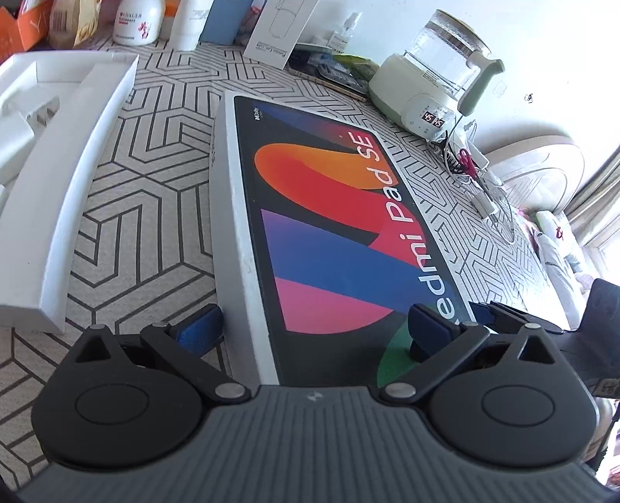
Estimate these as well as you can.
[request] Work out how far the point at (334, 195) is from the camera's viewpoint. Use centimeters. Format: JSON
[reply] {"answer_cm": 19.0}
[request] How far does the point at (486, 223) sit from the point at (372, 94)? Use centimeters. Format: JSON
[reply] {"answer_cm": 30.3}
[request] Which of these two is further from the camera: the point at (372, 94), the point at (125, 212)? Format: JSON
[reply] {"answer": "point at (372, 94)"}
[request] Looking at this photo, what's the depth of the point at (486, 223)? Use centimeters. Format: JSON
[reply] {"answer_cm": 43.5}
[request] What distance is the point at (129, 393) from the camera at? Use centimeters. Format: JSON
[reply] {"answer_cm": 5.1}
[request] I want to know how far the point at (250, 249) is from the camera. Use centimeters. Format: JSON
[reply] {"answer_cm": 13.6}
[request] What is the distance between the camera and the point at (530, 281)? Use centimeters. Format: JSON
[reply] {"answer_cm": 41.6}
